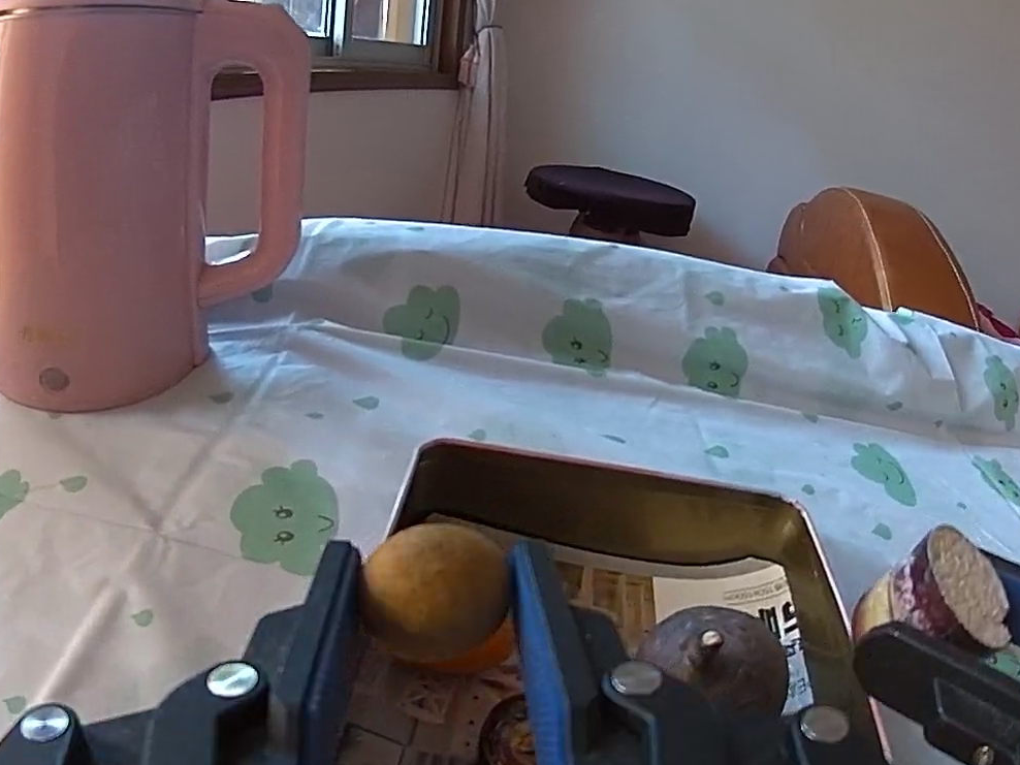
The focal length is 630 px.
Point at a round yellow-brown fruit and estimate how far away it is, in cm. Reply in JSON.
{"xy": [434, 592], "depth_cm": 10.5}
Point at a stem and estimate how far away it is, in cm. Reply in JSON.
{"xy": [710, 639], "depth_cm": 14.7}
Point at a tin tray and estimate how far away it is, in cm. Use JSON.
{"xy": [814, 551], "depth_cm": 18.9}
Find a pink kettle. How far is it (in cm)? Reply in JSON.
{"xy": [122, 211], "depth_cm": 27.2}
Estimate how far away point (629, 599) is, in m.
0.22
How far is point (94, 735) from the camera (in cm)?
6.8
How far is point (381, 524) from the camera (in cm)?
25.2
